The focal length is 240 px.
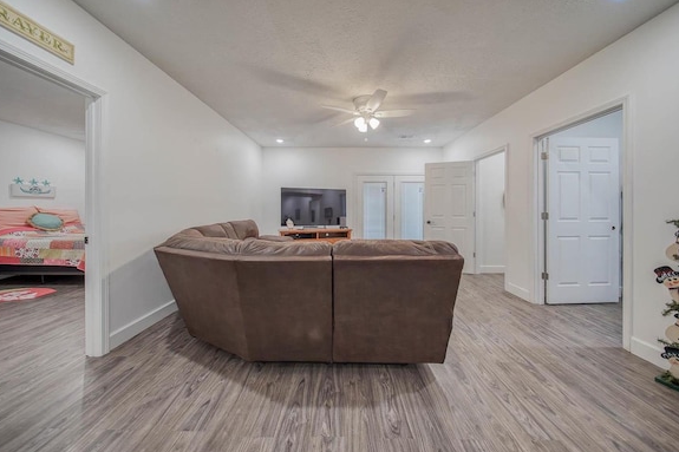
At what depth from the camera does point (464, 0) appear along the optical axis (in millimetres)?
1668

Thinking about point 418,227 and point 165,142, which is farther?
point 418,227

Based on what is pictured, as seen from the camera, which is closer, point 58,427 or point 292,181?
point 58,427

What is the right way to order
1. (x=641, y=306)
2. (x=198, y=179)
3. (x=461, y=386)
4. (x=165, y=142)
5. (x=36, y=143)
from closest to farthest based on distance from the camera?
(x=461, y=386) → (x=641, y=306) → (x=165, y=142) → (x=198, y=179) → (x=36, y=143)

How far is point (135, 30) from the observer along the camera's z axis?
199 cm

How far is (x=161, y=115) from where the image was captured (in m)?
2.56

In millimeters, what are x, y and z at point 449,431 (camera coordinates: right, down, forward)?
(571, 1069, 1255)

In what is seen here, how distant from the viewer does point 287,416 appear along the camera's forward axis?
136 centimetres

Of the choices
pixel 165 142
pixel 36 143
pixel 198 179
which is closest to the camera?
pixel 165 142

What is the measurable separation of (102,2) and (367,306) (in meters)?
2.80

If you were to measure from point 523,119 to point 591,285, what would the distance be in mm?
2195

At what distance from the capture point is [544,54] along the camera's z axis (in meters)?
2.24

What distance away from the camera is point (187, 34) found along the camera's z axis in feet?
6.66

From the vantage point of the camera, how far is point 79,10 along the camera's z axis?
1.78m

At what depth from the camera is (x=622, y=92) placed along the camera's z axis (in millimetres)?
2026

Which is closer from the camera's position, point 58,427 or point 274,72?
point 58,427

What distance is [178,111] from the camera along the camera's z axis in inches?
111

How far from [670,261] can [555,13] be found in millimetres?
1976

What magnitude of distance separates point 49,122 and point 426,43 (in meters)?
5.86

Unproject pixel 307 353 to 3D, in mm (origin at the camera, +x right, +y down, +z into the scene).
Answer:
(-225, 906, 1724)

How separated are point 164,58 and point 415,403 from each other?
351cm

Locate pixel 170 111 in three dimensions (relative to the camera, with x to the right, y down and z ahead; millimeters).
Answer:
(-1836, -1242, 2683)

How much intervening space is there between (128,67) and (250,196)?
291 centimetres
